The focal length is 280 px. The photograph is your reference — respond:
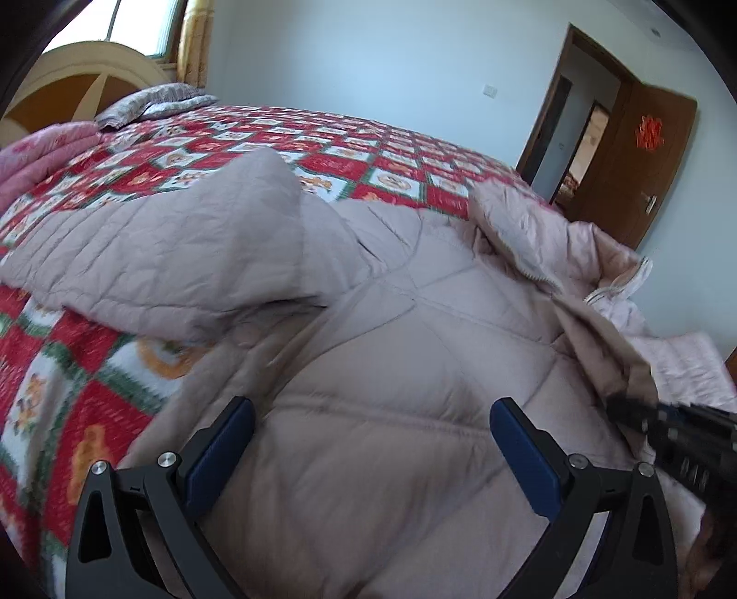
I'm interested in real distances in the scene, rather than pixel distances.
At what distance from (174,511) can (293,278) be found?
0.387 feet

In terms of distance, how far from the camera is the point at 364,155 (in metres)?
0.466

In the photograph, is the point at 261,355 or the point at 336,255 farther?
the point at 336,255

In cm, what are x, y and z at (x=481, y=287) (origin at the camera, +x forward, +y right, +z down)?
(20.3, 8.4, -2.1)

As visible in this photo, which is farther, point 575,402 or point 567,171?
point 567,171

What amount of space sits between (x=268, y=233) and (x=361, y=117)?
81.08 inches

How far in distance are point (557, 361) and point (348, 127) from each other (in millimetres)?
862

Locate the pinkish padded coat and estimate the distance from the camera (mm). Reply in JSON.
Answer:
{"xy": [392, 369], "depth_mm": 131}

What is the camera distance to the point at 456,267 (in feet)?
0.697

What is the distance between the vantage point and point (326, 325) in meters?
0.142

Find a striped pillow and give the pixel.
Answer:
(157,99)

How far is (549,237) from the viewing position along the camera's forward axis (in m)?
0.297

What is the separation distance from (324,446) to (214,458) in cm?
4.2

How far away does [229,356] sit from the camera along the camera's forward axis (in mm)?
119

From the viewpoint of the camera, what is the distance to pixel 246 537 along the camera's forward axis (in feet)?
0.225

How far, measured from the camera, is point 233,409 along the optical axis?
9.1 cm

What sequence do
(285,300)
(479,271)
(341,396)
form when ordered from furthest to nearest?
1. (479,271)
2. (285,300)
3. (341,396)

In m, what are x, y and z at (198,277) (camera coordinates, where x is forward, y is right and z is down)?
(0.124, -0.087, -0.019)

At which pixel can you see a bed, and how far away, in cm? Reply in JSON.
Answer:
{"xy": [415, 171], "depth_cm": 47.0}

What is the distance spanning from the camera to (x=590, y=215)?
6.019ft
